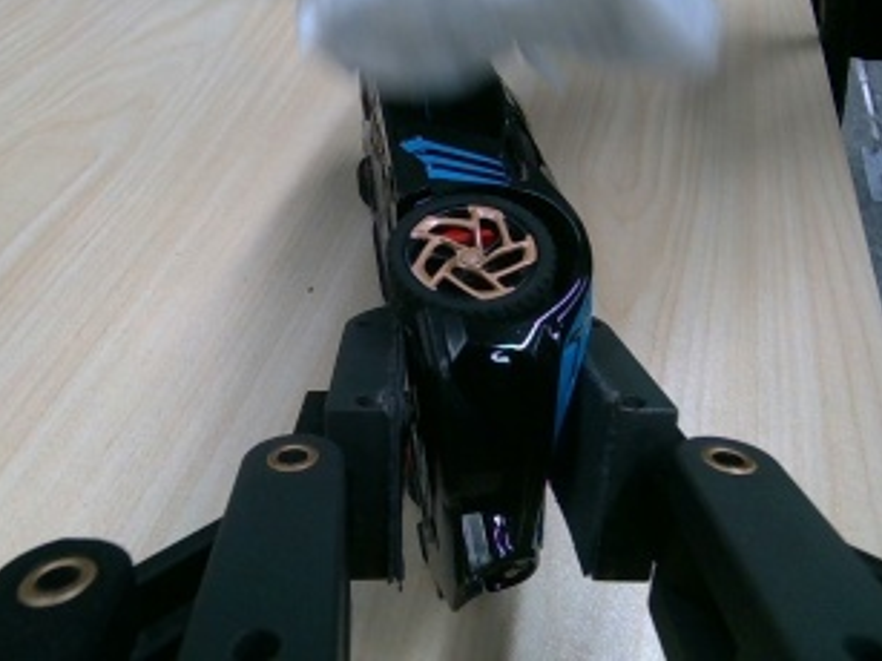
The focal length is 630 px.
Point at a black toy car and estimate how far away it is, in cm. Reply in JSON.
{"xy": [481, 248], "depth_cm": 8.3}
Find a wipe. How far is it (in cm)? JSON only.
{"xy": [415, 27], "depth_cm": 9.1}
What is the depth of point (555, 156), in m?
0.199
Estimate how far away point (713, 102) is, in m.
0.221
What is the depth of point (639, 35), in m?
0.088
